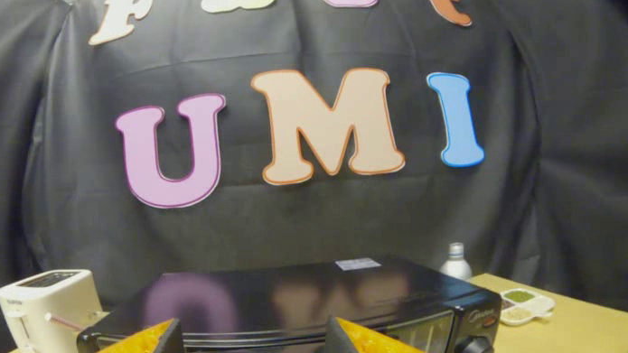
**Question:** what is the distance from camera to the point at (241,9) minus the distance to the point at (83,162)
Use cm. Answer in JSON.
**Answer:** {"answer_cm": 9.9}

**Question:** Tell me if the point at (120,108) is beyond 40 centimetres from the camera. Answer in JSON.
**Answer:** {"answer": true}

**Question:** What is the distance between the camera and the point at (251,60) (cm)? Answer in JSON.
**Answer:** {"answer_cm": 69.3}

**Question:** The point at (264,352): less than 9 centimetres from camera? Answer in JSON.
**Answer:** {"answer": false}

**Question:** What's the range from the camera to the point at (417,97) (cm)? Answer in JSON.
**Answer:** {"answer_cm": 74.4}

**Question:** What's the distance between the point at (417,97) and the point at (227,61) (cm)? Answer in JSON.
**Answer:** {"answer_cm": 50.7}

**Question:** Depth to the point at (227,61), please. Use cm. Answer in JSON.
**Answer:** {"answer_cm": 68.6}

**Question:** What's the straight distance from the point at (264,352) over to the point at (120,108) (cm)? Answer in JSON.
**Answer:** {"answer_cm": 77.1}

